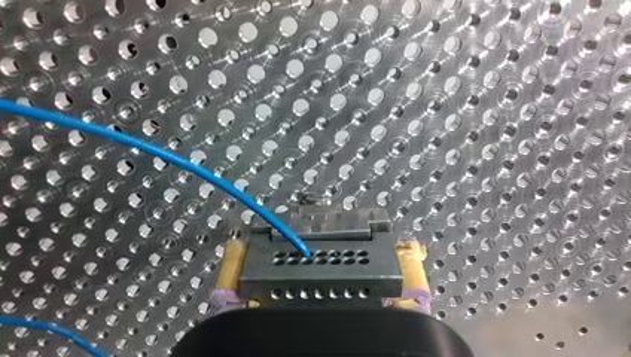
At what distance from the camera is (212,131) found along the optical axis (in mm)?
234

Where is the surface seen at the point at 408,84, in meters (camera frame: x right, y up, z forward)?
(0.046, 0.054, 0.228)

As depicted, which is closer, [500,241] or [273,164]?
[273,164]

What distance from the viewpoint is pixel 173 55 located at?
8.61 inches

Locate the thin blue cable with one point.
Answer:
[186,164]

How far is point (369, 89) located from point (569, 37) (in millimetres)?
102

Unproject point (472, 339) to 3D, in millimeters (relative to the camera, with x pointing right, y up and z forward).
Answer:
(104, -99, 300)

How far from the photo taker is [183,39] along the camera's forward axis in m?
0.216

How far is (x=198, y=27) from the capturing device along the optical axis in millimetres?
214

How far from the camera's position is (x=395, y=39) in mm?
219

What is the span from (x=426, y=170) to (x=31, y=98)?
0.679ft

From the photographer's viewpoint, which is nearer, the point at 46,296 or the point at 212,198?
the point at 212,198

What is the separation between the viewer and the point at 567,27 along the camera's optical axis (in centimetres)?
22.2

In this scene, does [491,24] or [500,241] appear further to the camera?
[500,241]

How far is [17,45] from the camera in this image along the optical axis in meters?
0.214

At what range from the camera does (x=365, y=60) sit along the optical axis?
22.2 centimetres

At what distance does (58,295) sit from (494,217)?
0.265 m

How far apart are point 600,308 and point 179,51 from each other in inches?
11.76
